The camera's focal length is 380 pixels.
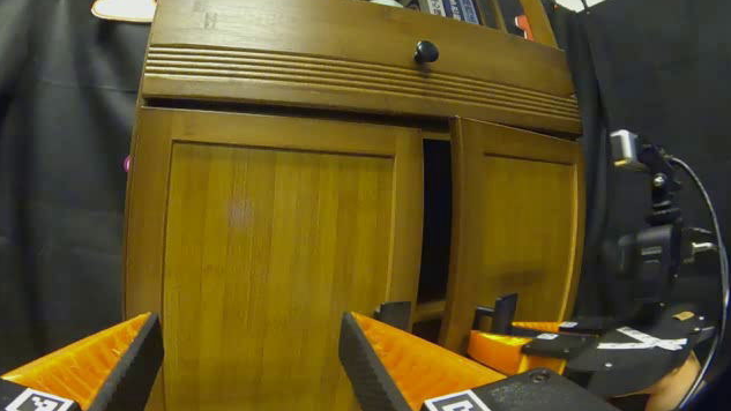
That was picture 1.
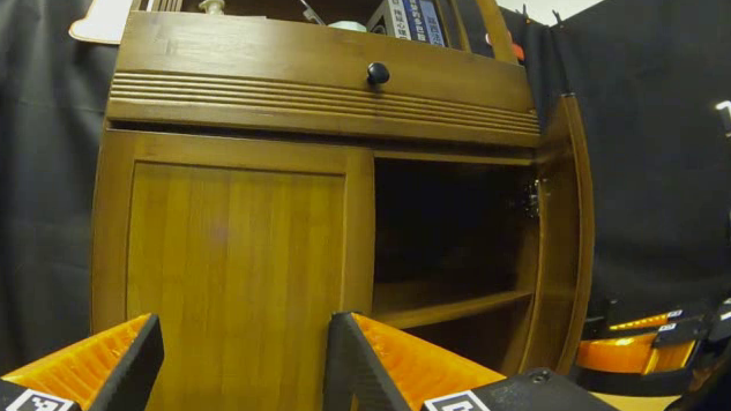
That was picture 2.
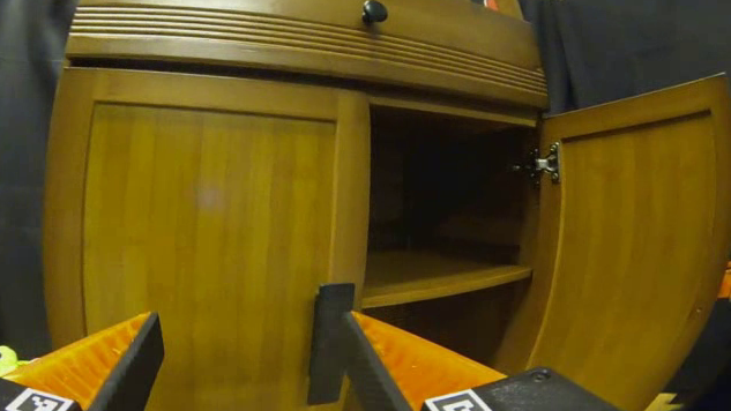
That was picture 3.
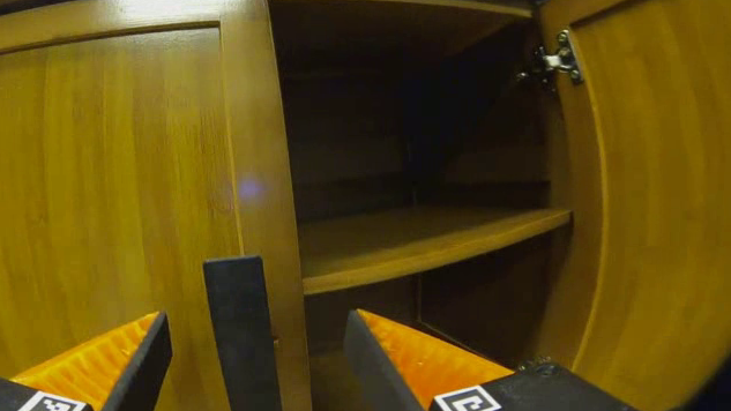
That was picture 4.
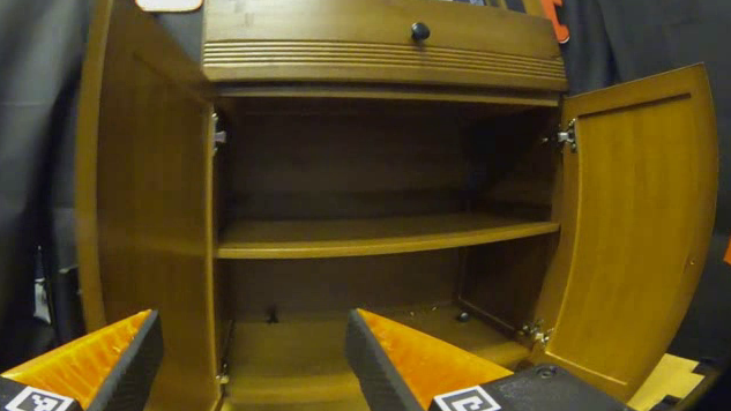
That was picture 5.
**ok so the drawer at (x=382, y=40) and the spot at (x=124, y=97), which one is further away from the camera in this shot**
The drawer at (x=382, y=40)

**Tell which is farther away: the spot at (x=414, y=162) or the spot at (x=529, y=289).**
The spot at (x=414, y=162)

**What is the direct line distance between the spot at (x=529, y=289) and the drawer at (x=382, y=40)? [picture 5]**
53.6 cm

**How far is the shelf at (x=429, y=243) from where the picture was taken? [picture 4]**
29.9 cm

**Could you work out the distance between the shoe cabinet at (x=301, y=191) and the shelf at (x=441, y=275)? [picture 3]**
22.4 cm

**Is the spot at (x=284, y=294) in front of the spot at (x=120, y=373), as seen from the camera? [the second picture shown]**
No

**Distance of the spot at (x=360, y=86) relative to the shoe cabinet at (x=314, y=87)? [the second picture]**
5.3 cm

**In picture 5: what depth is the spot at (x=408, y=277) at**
86.9 cm

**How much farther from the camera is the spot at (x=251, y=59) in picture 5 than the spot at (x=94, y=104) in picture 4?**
22.9 cm

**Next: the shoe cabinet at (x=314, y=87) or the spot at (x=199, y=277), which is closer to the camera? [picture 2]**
The spot at (x=199, y=277)

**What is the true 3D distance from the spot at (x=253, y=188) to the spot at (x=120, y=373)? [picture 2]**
24.9 cm

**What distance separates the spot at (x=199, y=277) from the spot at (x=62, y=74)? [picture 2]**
61.6 cm

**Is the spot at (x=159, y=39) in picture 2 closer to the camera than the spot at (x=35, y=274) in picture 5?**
Yes

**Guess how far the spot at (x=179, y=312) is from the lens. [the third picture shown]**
25.8 cm

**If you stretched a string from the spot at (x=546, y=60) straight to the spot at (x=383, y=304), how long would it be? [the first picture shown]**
40.9 cm

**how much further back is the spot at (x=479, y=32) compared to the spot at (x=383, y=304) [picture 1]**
6.6 cm

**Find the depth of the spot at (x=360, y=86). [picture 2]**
37.5 cm

